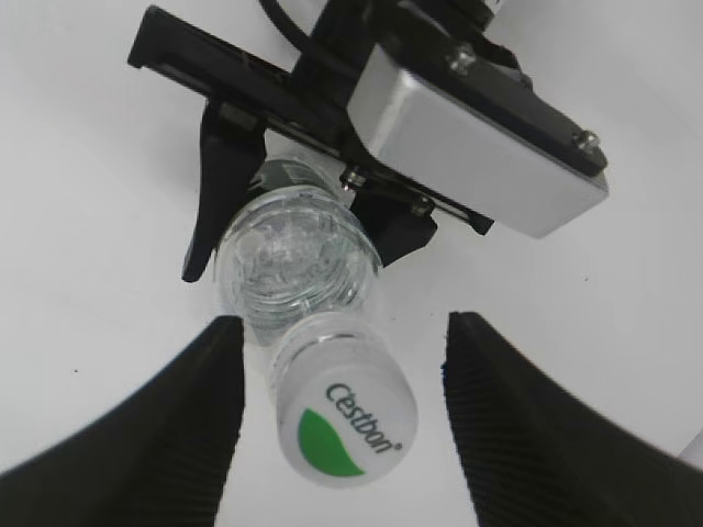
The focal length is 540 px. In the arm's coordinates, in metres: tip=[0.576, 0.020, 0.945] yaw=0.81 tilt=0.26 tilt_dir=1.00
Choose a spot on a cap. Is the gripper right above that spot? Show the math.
Cap: pixel (342, 411)
Where the gripper would land: (343, 344)
Offset right in the image ≈ -0.002 m
Offset up in the image ≈ -0.014 m
Image right, in the arm's axes = (cos(yaw), sin(yaw)) = (cos(0.81), sin(0.81)) = (0.689, 0.724)
Image up, in the arm's axes = (-sin(yaw), cos(yaw)) = (-0.724, 0.689)
Move = offset right × image right + offset up × image up = -0.002 × (0.689, 0.724) + (-0.014) × (-0.724, 0.689) = (0.009, -0.011) m
New position = tip + move = (0.576, 0.020) + (0.009, -0.011) = (0.585, 0.009) m
Length of the move = √(0.009² + (-0.011)²) = 0.014 m
Lined up (within 0.02 m)? 0.014 < 0.02, so yes
